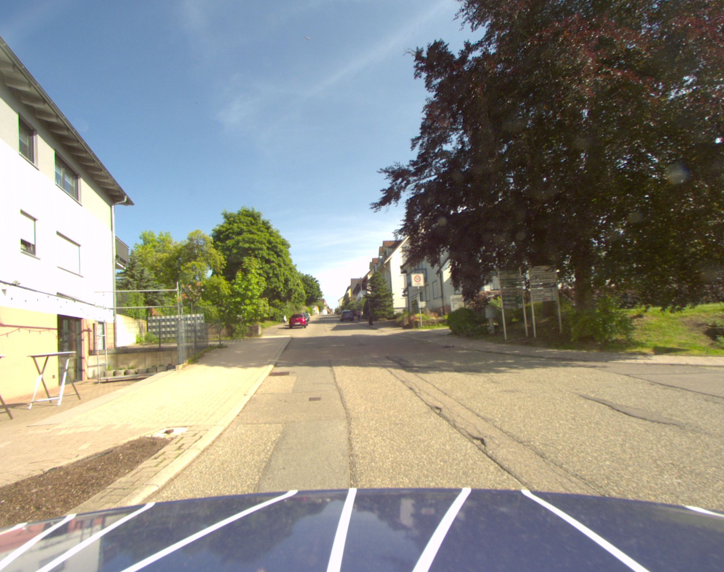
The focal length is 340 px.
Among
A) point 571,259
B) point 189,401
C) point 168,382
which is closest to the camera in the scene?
point 189,401

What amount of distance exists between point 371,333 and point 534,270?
12.2m

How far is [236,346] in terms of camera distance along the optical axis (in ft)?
53.2

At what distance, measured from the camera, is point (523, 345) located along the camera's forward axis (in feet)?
39.9

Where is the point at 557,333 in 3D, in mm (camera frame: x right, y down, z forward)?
(7476, 1876, 13014)

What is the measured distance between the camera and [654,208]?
1010 cm

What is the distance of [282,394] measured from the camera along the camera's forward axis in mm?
6760

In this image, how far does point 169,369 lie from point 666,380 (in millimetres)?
14314

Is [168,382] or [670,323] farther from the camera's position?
[670,323]

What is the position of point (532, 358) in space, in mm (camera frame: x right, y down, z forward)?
(5191, 2235, 10253)

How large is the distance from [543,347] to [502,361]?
2.75 metres

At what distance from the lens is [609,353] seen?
34.1 ft

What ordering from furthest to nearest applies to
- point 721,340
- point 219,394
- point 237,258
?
point 237,258 → point 721,340 → point 219,394

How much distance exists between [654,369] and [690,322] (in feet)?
19.5

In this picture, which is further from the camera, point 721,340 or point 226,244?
point 226,244

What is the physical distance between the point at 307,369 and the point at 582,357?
26.8 feet

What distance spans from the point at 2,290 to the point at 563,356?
15687mm

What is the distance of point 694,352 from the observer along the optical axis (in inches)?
387

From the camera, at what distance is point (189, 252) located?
2365cm

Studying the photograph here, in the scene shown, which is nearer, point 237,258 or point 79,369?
point 79,369

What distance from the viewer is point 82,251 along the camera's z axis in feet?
43.6

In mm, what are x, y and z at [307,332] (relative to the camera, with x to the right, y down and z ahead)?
(-4566, 3885, 27482)

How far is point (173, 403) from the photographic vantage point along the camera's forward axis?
6088 millimetres
